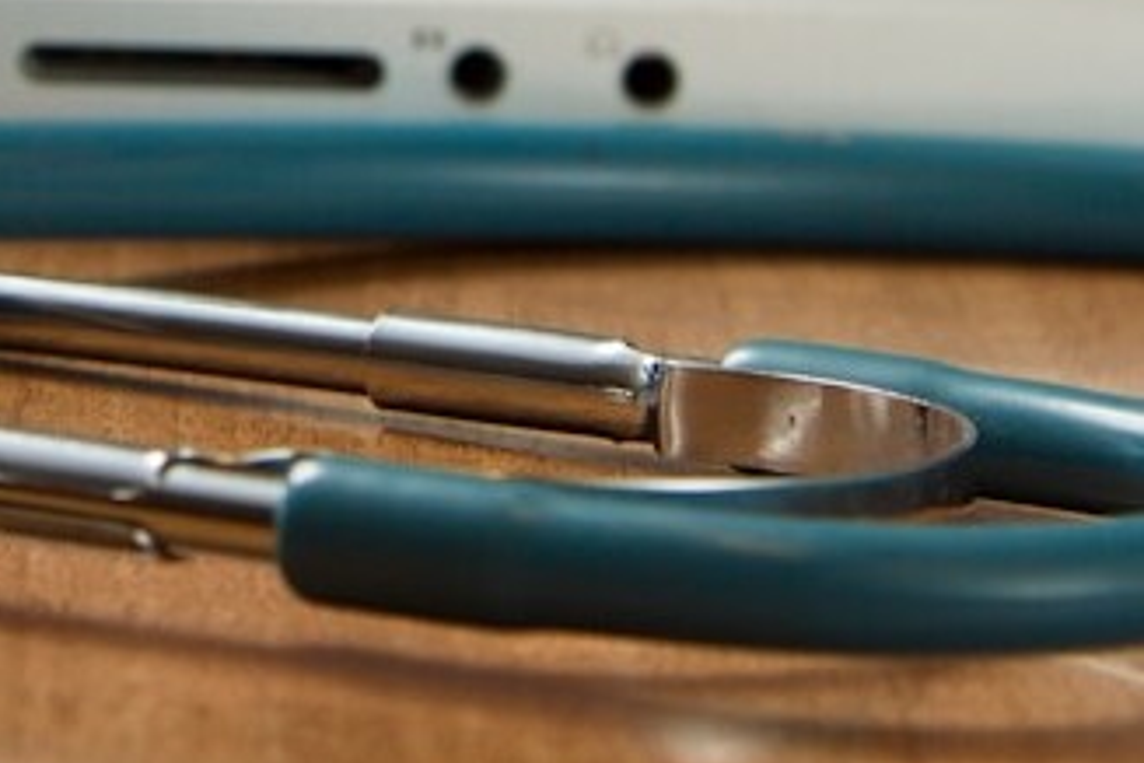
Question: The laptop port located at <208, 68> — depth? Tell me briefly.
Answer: About 39.8 centimeters.

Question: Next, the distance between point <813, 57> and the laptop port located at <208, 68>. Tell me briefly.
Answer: 4.2 centimeters

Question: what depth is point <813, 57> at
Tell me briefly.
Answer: Its depth is about 40.4 centimeters.

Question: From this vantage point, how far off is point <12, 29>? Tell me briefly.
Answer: 39.3 centimeters or so.

